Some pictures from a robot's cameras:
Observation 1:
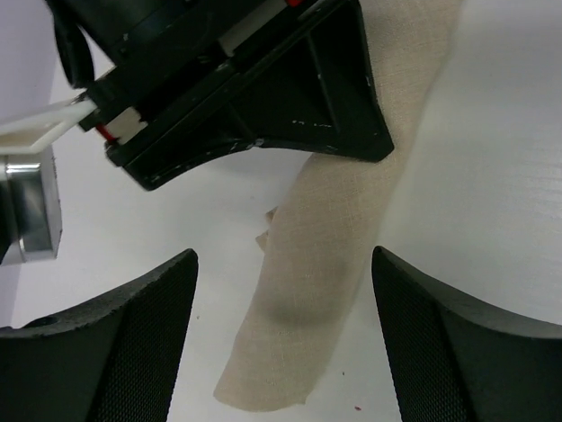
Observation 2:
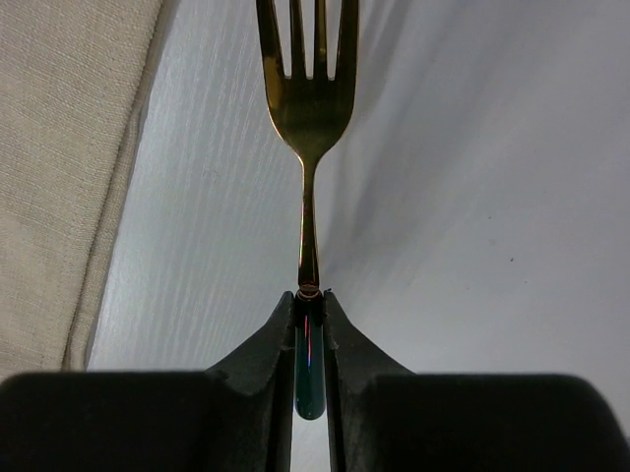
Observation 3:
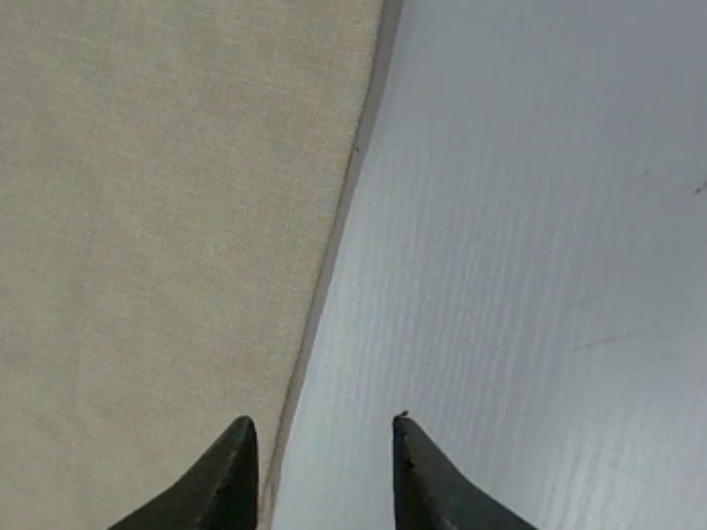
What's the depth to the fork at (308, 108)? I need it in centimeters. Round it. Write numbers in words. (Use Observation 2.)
Eleven centimetres
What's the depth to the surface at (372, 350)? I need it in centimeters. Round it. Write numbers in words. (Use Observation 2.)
Nine centimetres
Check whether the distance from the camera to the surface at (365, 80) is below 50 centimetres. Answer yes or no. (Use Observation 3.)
Yes
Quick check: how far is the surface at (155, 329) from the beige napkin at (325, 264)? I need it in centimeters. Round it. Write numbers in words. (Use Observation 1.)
Ten centimetres
